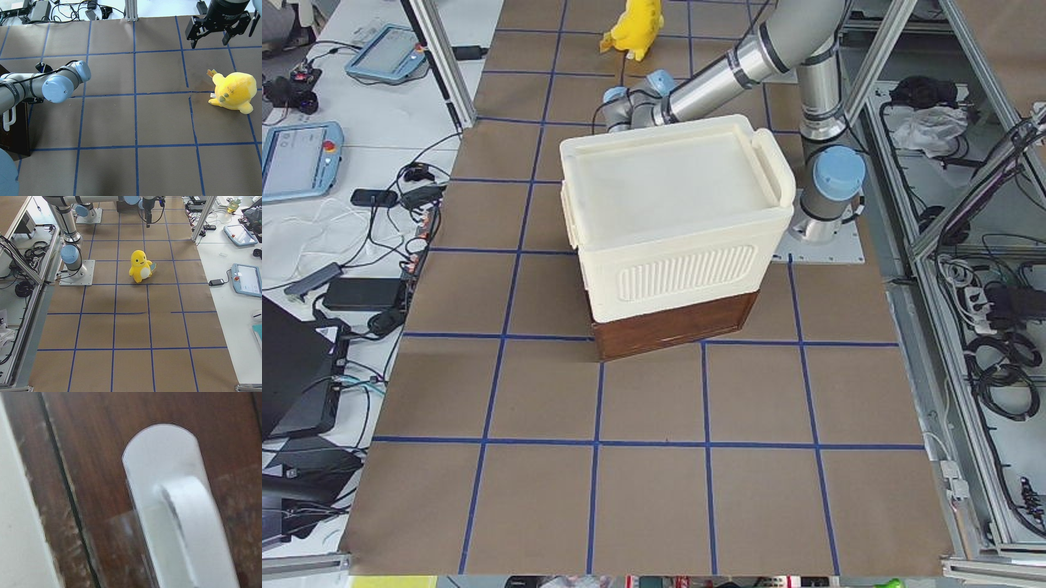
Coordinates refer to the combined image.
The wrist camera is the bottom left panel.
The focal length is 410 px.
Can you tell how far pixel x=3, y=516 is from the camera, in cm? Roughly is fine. Pixel x=3, y=516 sits about 17 centimeters away.
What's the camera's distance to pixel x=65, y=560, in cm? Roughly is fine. 16 centimeters, roughly.
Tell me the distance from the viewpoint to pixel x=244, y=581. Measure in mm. About 165 millimeters.
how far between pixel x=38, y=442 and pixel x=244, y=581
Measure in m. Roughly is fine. It comes to 0.10 meters.
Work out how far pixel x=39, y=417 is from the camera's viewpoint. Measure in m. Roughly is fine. It's roughly 0.16 meters from the lens.
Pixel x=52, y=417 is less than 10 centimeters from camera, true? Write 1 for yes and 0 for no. 0
